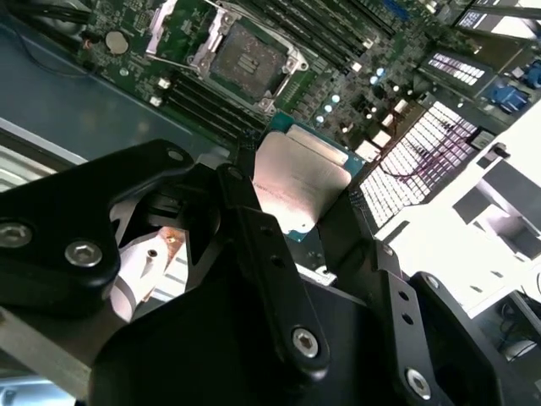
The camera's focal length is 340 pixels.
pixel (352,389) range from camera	0.06 m.
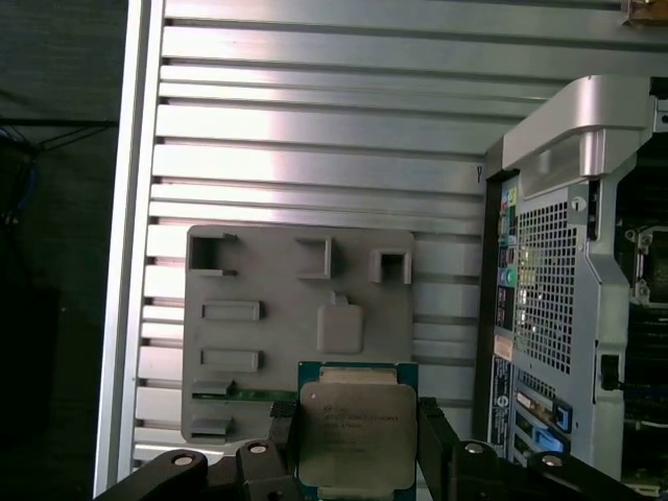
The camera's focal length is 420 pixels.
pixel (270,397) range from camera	0.38 m.
